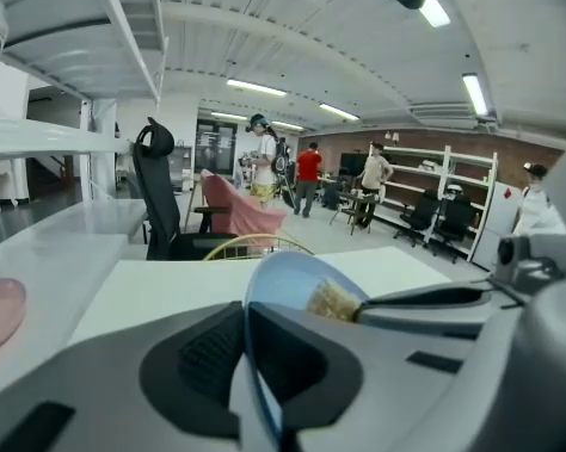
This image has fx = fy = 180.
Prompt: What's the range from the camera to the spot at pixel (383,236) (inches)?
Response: 134 inches

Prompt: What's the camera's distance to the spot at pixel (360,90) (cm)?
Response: 321 centimetres

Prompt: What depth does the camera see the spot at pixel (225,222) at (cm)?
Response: 138 centimetres

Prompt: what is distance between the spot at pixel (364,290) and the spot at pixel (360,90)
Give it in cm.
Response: 439 centimetres

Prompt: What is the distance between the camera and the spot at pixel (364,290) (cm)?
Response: 36 centimetres

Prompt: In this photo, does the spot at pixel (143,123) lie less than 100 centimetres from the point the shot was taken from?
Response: nope

